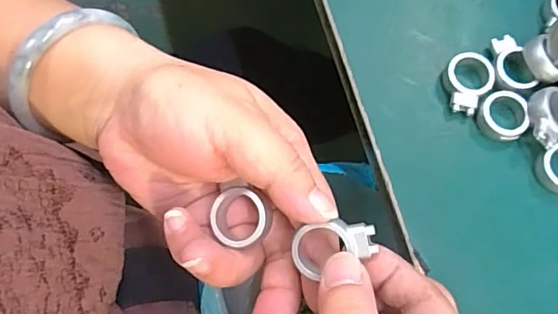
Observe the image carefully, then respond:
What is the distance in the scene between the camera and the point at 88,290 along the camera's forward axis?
0.655ft

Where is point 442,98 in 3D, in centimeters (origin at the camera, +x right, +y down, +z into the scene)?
(9.1, -3.2, 27.7)

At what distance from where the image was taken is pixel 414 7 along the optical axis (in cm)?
29.2

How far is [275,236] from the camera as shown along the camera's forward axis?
0.22 m

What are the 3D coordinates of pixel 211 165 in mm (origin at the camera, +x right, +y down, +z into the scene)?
(-26, 3, 195)

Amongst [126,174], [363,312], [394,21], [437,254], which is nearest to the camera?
[363,312]

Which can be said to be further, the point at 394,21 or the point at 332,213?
the point at 394,21

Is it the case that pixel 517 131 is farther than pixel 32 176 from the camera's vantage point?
Yes

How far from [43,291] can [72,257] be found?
0.074 feet

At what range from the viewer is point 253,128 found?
0.616ft

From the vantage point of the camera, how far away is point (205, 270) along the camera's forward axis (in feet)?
0.64

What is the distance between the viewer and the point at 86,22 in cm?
22.1

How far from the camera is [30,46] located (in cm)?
21.3

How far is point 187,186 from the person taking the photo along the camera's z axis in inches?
8.64

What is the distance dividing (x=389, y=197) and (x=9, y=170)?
17.6 centimetres

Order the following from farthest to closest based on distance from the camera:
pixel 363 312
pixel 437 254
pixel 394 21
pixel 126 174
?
pixel 394 21 > pixel 437 254 > pixel 126 174 > pixel 363 312

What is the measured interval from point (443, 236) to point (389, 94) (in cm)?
8.2

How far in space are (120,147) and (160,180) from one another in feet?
0.07

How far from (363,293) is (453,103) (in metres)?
0.13

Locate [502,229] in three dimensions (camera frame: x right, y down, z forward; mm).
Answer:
(114, 37, 254)

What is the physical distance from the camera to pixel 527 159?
26.7 cm

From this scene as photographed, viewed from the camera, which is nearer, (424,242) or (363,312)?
(363,312)
